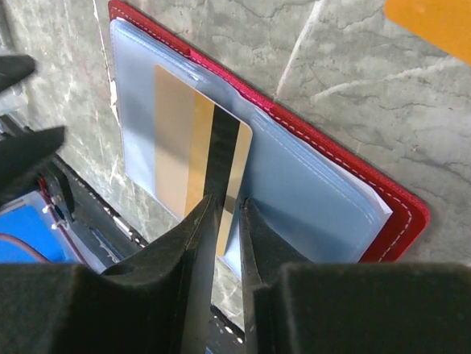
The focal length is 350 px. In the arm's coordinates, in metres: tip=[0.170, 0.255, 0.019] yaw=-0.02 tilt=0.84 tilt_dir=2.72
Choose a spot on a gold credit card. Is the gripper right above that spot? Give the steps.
Gold credit card: at (202, 136)
Going straight down, the gripper lands at: (231, 200)
Error right in the image ~ -0.016 m
Error up in the image ~ 0.025 m
Image right, in the arm's axes = (cos(yaw), sin(yaw)) = (cos(-0.02), sin(-0.02)) = (1.000, -0.020)
Image up, in the arm's axes = (-sin(yaw), cos(yaw)) = (0.020, 1.000)
Move = error right * image right + error up * image up = -0.016 * (1.000, -0.020) + 0.025 * (0.020, 1.000) = (-0.015, 0.025) m
Target = tip + move = (0.170, 0.255) + (-0.015, 0.025) = (0.155, 0.280) m
Distance to move = sqrt((-0.015)**2 + 0.025**2) = 0.029 m
Lined up (within 0.02 m)? 0.029 >= 0.02, so no
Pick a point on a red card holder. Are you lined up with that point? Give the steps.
Red card holder: at (408, 221)
Going straight down, the gripper lands at: (231, 200)
Error right in the image ~ 0.066 m
Error up in the image ~ 0.026 m (measured parallel to the ground, though from here the point appears below the landing spot)
Image right, in the arm's axes = (cos(yaw), sin(yaw)) = (cos(-0.02), sin(-0.02)) = (1.000, -0.020)
Image up, in the arm's axes = (-sin(yaw), cos(yaw)) = (0.020, 1.000)
Move = error right * image right + error up * image up = 0.066 * (1.000, -0.020) + 0.026 * (0.020, 1.000) = (0.067, 0.025) m
Target = tip + move = (0.170, 0.255) + (0.067, 0.025) = (0.237, 0.280) m
Distance to move = sqrt(0.067**2 + 0.025**2) = 0.072 m
Lined up (within 0.02 m)? 0.072 >= 0.02, so no
